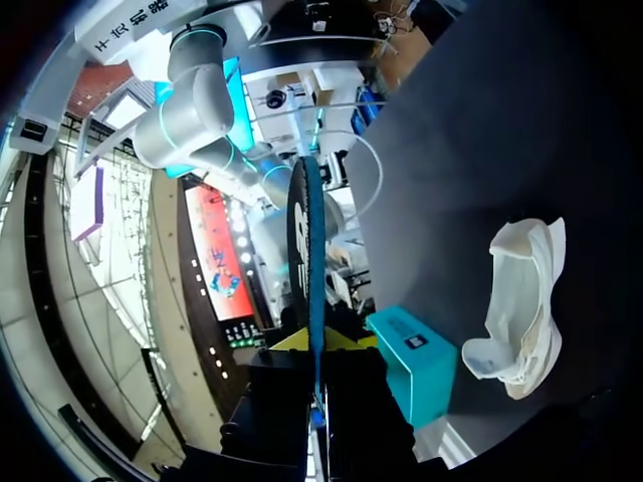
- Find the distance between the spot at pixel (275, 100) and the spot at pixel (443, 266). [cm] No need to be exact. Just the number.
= 333
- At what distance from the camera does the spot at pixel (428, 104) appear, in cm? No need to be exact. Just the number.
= 31
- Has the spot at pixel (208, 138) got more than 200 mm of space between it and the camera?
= yep
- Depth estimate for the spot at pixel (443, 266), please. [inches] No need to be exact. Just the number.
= 17
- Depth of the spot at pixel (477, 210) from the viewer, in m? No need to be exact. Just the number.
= 0.29
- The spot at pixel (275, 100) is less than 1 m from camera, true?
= nope
